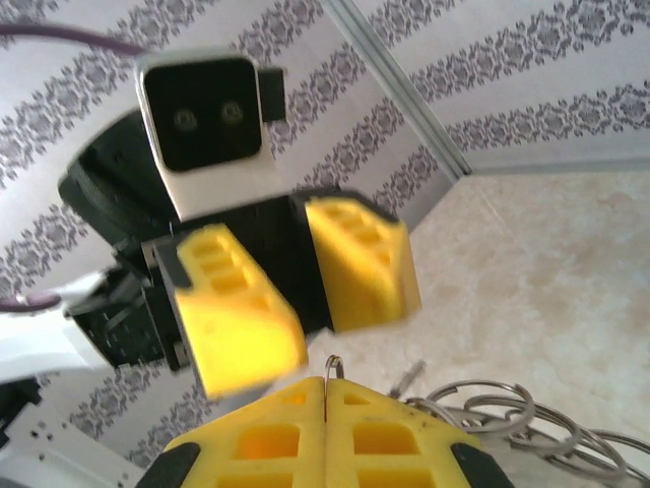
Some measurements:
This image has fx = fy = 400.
Along the camera's viewing axis, the spot at pixel (212, 174) is 16.9 centimetres out.
The spot at pixel (129, 290) lies at roughly 26.5 centimetres from the camera.
Looking through the camera, the spot at pixel (63, 102) is about 64.6 centimetres away.
The distance between the lens and the spot at pixel (40, 309) is 29.5 centimetres.
The distance from the camera to the spot at pixel (576, 405) is 37.8 centimetres.
In this image, the depth of the spot at pixel (611, 41) is roughly 48.2 centimetres.
In camera coordinates, the spot at pixel (476, 57) has a depth of 65.1 centimetres.
